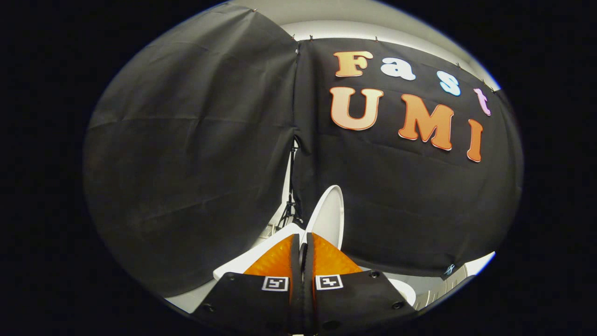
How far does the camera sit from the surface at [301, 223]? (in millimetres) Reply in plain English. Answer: 1402 millimetres or so.
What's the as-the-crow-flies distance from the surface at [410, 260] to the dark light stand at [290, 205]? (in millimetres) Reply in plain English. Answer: Roughly 1237 millimetres in a straight line.
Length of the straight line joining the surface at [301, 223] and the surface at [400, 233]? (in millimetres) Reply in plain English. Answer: Roughly 903 millimetres.
